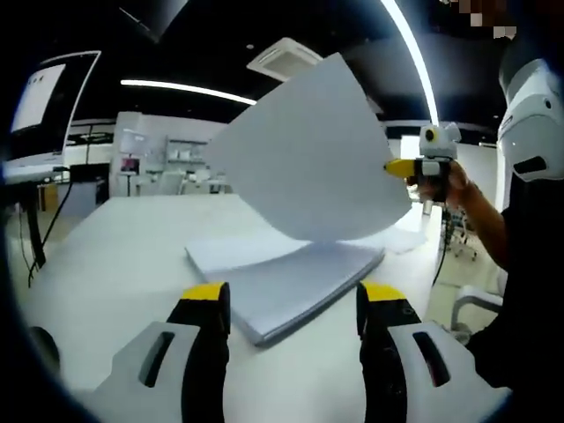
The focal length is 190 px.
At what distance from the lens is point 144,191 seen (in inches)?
81.06

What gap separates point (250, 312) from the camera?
0.146 metres

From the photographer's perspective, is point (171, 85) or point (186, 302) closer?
point (186, 302)

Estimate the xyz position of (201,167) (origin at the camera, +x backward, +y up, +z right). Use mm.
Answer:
(-4862, 1109, -2586)

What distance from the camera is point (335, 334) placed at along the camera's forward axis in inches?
5.47

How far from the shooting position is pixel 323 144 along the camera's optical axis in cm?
22.3

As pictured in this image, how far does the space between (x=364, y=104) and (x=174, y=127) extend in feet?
18.078

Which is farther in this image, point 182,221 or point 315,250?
point 182,221

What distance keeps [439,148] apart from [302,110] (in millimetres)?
253

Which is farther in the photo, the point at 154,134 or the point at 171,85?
the point at 154,134

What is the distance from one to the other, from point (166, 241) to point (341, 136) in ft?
1.178

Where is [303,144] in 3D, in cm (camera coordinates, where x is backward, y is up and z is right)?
(-22.1, 7.5, 1.5)

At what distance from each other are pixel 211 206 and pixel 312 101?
649 mm

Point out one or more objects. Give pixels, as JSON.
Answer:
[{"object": "table", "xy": [97, 263]}]

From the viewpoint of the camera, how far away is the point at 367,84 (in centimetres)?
287.6

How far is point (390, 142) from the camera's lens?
5.223m

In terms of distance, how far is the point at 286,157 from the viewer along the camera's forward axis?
8.98 inches

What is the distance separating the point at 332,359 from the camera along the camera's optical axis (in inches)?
4.26
